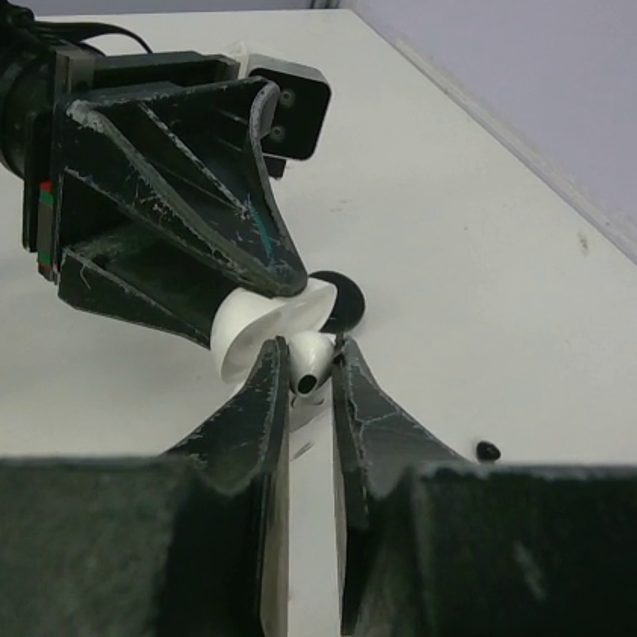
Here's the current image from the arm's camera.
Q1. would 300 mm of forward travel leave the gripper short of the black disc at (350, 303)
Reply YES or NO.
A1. NO

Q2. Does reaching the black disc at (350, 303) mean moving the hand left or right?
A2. right

